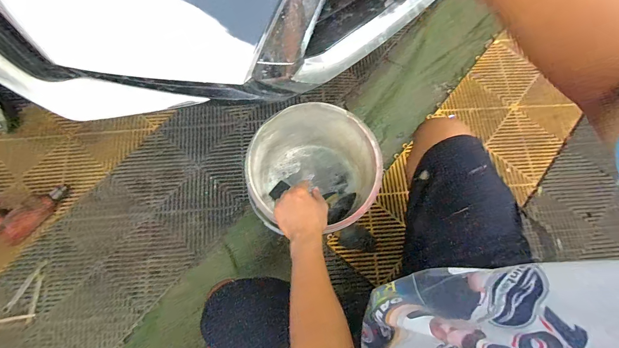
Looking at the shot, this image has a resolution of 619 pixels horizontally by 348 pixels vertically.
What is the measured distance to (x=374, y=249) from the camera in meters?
0.893

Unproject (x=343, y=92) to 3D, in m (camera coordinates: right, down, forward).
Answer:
(0.118, -0.284, 1.047)

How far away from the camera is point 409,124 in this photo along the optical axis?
1.039m

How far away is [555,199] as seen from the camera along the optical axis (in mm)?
940

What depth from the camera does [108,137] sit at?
3.230ft

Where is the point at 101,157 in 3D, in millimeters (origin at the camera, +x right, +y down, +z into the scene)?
(-665, -54, 958)

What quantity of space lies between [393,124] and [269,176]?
0.459 m

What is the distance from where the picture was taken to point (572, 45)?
0.278m

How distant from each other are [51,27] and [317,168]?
2.096 ft

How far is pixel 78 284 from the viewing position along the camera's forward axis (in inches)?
33.39

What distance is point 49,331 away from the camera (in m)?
0.810

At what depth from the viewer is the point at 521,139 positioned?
101.6 cm

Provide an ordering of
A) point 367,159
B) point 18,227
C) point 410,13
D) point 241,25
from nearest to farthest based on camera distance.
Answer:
point 241,25, point 410,13, point 367,159, point 18,227

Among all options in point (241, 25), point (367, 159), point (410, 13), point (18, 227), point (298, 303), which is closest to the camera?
point (241, 25)

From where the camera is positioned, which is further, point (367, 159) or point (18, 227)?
point (18, 227)

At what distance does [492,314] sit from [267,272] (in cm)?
72.6

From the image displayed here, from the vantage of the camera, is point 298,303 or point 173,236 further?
point 173,236

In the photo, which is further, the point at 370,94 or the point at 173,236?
the point at 370,94

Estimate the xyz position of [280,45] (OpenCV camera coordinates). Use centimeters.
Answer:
(-4.3, -19.0, 44.4)

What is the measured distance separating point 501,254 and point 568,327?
357 mm

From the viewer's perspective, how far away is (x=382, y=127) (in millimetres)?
1015

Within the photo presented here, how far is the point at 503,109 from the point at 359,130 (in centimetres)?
67.3

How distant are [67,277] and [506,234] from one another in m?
1.100
